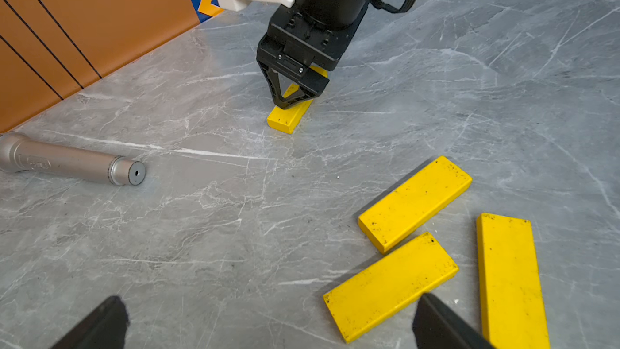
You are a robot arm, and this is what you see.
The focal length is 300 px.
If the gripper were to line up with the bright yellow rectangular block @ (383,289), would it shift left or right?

right

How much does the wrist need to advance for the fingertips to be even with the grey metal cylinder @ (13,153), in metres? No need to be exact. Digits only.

0.26

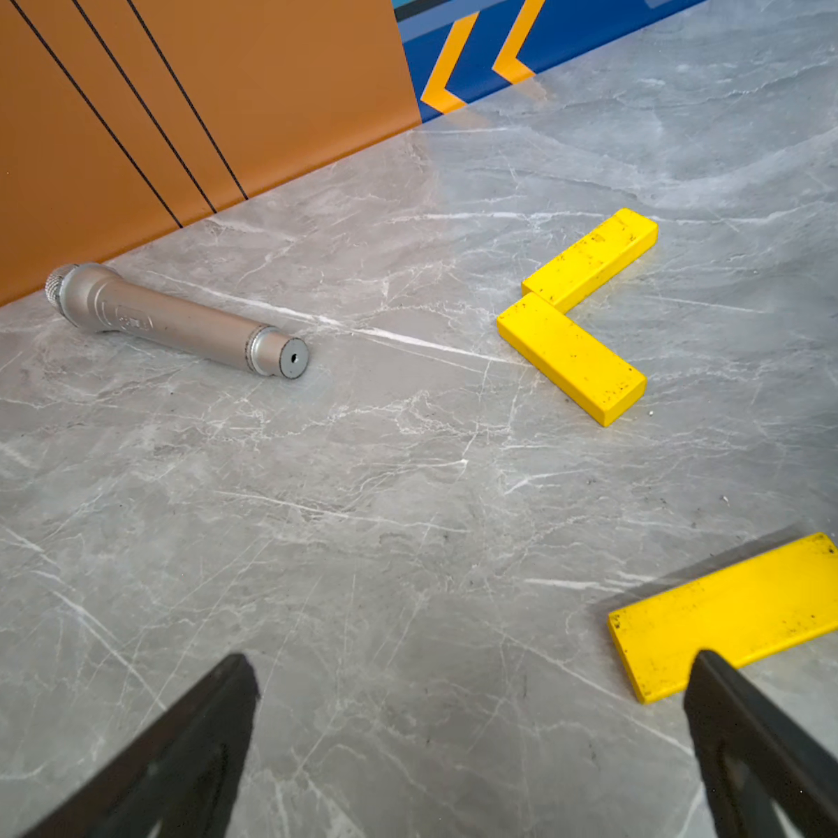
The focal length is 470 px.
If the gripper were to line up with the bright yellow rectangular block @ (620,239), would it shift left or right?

right

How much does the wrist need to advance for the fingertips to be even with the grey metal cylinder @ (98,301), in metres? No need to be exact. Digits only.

0.27

